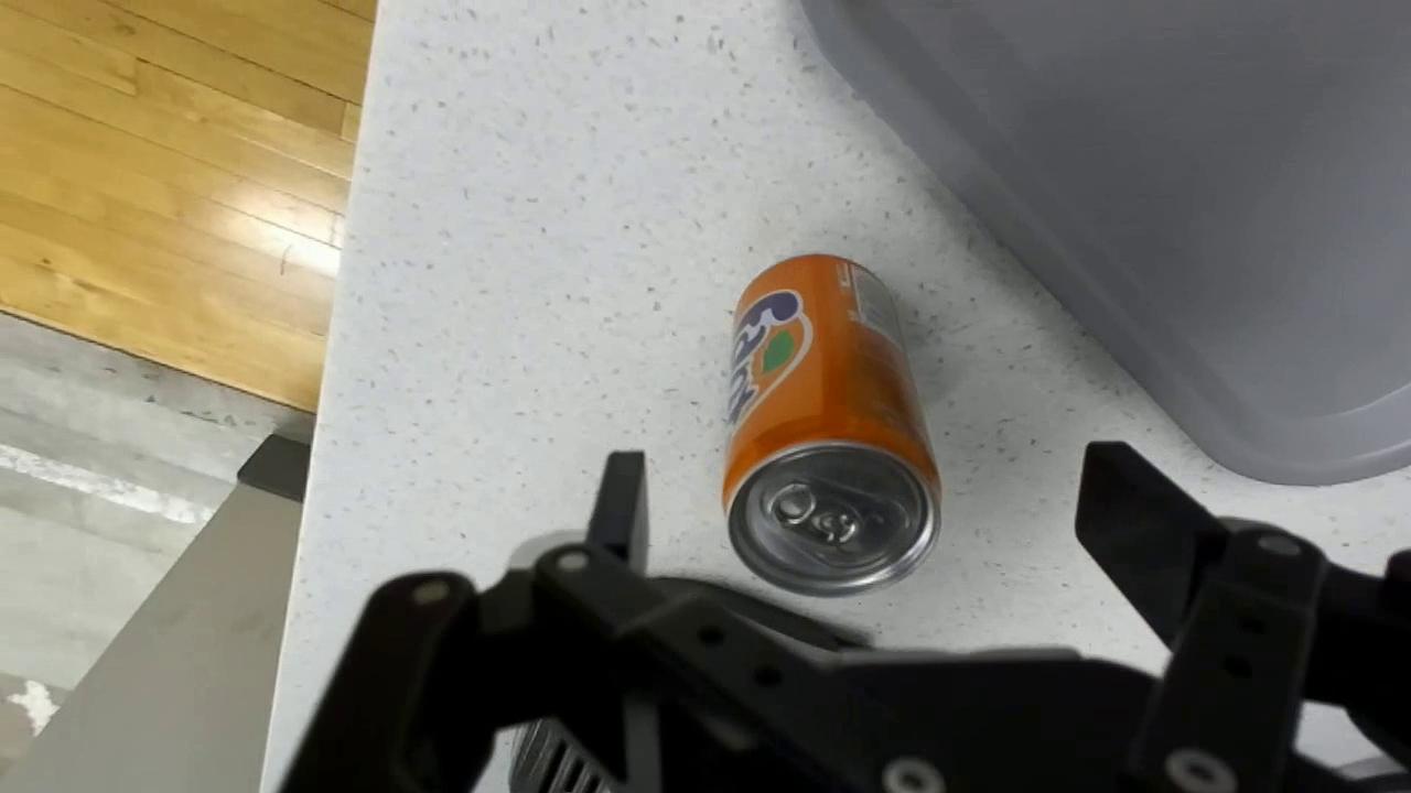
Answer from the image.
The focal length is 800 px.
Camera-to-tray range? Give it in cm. I'd say 25.7 cm.
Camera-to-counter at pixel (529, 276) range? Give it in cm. I'd say 28.5 cm.
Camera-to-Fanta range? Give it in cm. I'd say 20.0 cm.
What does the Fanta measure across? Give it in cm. About 5.3 cm, judging by the image.
